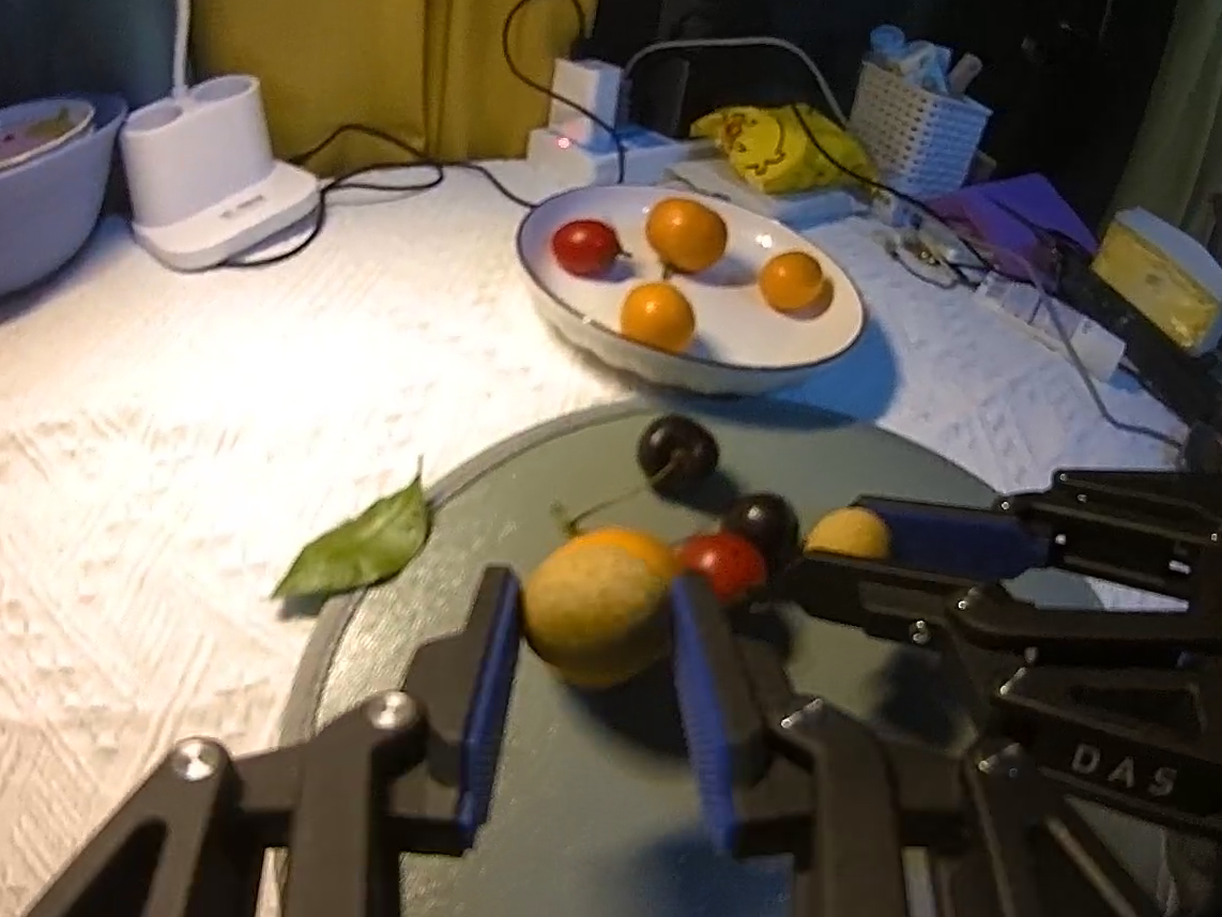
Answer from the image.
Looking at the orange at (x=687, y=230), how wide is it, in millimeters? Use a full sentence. The orange at (x=687, y=230) has a width of 43 mm.
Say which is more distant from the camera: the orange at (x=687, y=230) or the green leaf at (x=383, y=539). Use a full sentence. Of the two, the orange at (x=687, y=230) and the green leaf at (x=383, y=539), the farther is the orange.
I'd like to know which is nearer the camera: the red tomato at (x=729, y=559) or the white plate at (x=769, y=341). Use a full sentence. Between the red tomato at (x=729, y=559) and the white plate at (x=769, y=341), the one closer to the camera is the red tomato.
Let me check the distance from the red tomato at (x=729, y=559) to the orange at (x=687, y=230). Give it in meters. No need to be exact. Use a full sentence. A straight line from the red tomato at (x=729, y=559) to the orange at (x=687, y=230) would be 0.20 m long.
